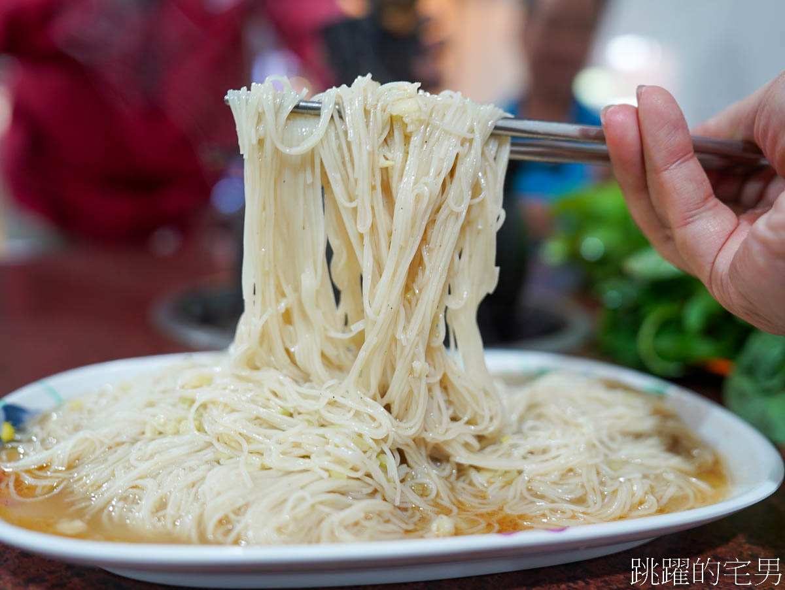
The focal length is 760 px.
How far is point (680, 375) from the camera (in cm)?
37.3
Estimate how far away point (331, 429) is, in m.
0.251
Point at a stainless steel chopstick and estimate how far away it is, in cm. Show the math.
Pixel: (594, 144)
Opposite edges: (296, 112), (767, 163)
Span in the image = sqrt((767 - 296)^2 + (163 - 112)^2) = 474 px
Actual span ≈ 17.0 cm
Depth = focal length * actual span / span in the image = 760 * 17.0 / 474 = 27.3 cm
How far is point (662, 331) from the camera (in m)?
0.374
